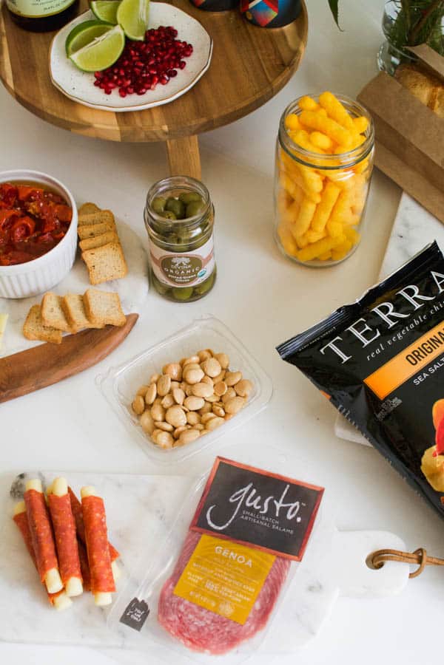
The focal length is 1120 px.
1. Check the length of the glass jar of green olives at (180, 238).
~12.4 centimeters
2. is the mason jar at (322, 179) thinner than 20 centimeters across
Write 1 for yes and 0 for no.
1
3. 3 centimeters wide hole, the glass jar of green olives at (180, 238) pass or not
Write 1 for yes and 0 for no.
0
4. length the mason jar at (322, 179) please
~17.0 centimeters
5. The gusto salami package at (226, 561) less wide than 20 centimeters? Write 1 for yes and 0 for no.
1
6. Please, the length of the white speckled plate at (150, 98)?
~16.8 centimeters
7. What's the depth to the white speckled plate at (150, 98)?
~113.7 centimeters
